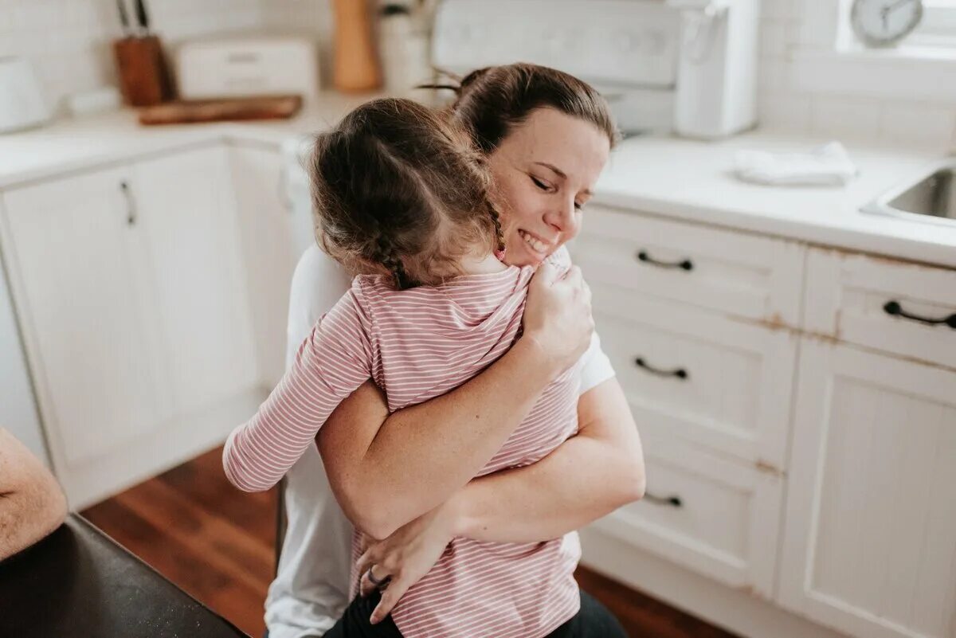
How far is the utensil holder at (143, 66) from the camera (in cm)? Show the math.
Opposite edges: (137, 35), (150, 106)
Real size ≈ 23.1 cm
Apparent size = √((150 - 137)² + (106 - 35)²) = 72 px
Focal length ≈ 930 px
Distance from the camera = focal length × real size / apparent size = 930 × 23.1 / 72 = 298.4 cm
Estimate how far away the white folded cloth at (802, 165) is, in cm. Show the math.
Opposite edges: (732, 175), (853, 161)
Real size ≈ 24.1 cm
Apparent size = √((853 - 732)² + (175 - 161)²) = 122 px
Distance from the camera = focal length × real size / apparent size = 930 × 24.1 / 122 = 183.7 cm
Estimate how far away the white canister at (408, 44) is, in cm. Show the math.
Opposite edges: (405, 0), (407, 97)
Real size ≈ 30.0 cm
Apparent size = √((407 - 405)² + (97 - 0)²) = 97 px
Distance from the camera = focal length × real size / apparent size = 930 × 30.0 / 97 = 287.6 cm
